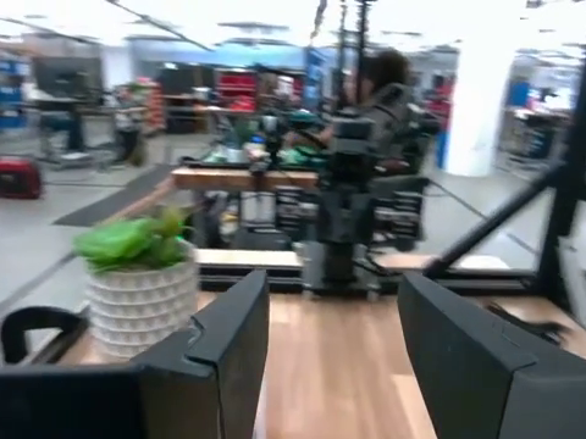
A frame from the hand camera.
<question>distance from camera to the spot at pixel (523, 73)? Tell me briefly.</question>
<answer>4.76 meters from the camera.</answer>
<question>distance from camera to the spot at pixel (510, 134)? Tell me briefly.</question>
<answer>5.04 meters from the camera.</answer>
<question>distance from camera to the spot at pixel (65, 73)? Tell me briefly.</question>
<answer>4.81 meters from the camera.</answer>
